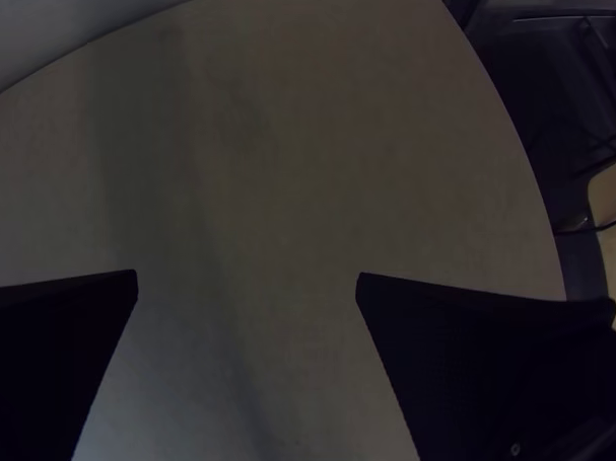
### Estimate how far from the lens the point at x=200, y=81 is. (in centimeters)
30.3 cm or so.

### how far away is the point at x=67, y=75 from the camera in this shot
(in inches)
12.0 in from the camera.

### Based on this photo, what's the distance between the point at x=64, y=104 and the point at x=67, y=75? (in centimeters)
It comes to 4.2 cm.

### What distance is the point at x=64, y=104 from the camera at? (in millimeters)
Depth: 300 mm.

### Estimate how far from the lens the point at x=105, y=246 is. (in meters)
Close to 0.282 m.

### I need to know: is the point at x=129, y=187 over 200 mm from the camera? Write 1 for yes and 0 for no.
1

